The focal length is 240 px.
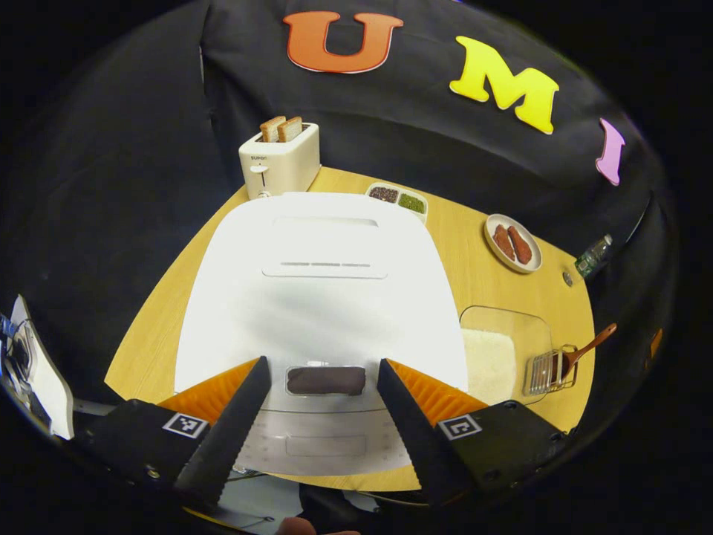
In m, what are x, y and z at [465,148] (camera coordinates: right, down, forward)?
(0.314, -0.373, 0.536)

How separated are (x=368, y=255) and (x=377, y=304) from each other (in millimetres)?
53

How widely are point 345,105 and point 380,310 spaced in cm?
60.0

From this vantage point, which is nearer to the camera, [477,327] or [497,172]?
[477,327]

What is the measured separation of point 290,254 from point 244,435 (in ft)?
0.526

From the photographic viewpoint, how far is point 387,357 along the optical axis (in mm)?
158

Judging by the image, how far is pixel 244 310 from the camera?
0.161m

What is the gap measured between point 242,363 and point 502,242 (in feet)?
1.867

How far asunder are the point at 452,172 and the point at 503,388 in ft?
2.057

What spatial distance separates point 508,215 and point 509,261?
0.357 m

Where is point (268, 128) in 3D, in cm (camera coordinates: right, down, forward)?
(-16.8, -32.0, 37.7)

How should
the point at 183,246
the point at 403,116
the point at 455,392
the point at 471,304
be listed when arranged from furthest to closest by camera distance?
the point at 183,246, the point at 403,116, the point at 471,304, the point at 455,392

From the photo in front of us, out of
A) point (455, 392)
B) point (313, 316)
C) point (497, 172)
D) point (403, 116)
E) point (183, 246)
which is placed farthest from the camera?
point (183, 246)

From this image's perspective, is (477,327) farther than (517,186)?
No

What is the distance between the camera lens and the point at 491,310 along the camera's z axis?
0.385 m

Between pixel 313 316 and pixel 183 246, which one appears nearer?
pixel 313 316

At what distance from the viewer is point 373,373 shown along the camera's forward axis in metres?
0.150

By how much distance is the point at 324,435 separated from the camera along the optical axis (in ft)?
0.392

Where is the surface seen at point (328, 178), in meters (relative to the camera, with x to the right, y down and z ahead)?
(-0.065, -0.253, 0.555)

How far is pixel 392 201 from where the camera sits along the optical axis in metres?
0.522

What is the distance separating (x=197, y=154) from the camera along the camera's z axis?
20.61 inches

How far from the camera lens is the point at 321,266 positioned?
0.194 meters

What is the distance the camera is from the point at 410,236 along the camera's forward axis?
0.758 ft
